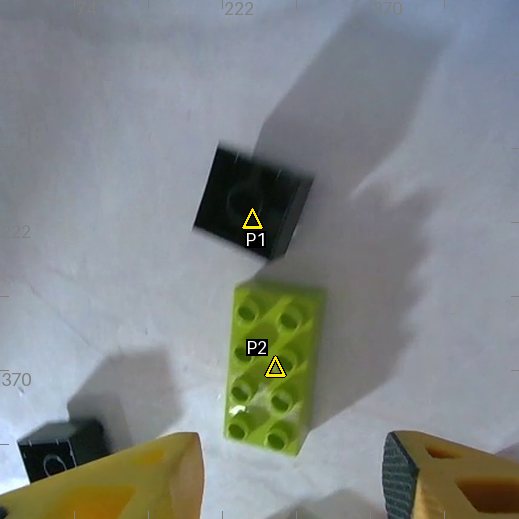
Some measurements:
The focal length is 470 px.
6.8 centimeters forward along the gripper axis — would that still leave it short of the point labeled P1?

Yes.

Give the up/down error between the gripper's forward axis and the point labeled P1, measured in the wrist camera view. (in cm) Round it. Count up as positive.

2

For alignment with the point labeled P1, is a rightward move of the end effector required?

No.

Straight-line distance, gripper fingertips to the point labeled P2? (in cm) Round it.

8

